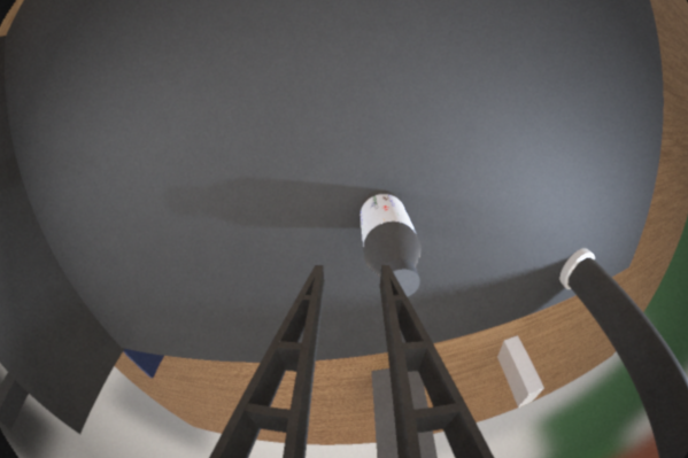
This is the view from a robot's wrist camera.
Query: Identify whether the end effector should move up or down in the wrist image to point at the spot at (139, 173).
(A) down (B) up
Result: B
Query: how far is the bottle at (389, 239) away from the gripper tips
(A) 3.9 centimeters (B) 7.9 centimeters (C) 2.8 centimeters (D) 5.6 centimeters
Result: B
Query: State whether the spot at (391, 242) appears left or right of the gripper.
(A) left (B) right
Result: B
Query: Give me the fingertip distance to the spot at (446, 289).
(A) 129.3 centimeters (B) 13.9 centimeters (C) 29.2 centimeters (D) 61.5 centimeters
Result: C
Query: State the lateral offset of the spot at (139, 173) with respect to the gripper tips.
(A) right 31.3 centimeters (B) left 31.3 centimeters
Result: B
